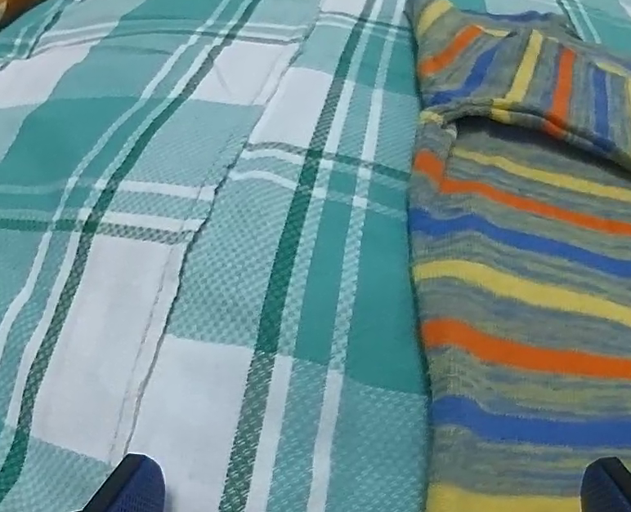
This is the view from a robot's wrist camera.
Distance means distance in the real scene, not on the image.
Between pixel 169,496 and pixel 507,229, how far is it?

15.9 cm

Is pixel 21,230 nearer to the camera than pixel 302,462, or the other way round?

Pixel 302,462

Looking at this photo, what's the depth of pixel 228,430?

13.5 cm

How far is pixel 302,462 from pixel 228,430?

2.3 cm

